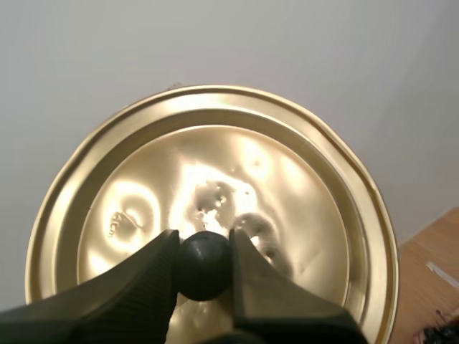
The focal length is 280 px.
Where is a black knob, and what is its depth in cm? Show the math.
Position in the image: (204, 266)
Opposite edges: (202, 231), (202, 300)
Apparent size = 300 - 231 = 69 px
Real size: about 2.7 cm
Distance from the camera = focal length * real size / apparent size = 280 * 2.7 / 69 = 11.0 cm
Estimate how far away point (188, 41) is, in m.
0.326
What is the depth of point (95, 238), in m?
0.139
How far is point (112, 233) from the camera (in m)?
0.138
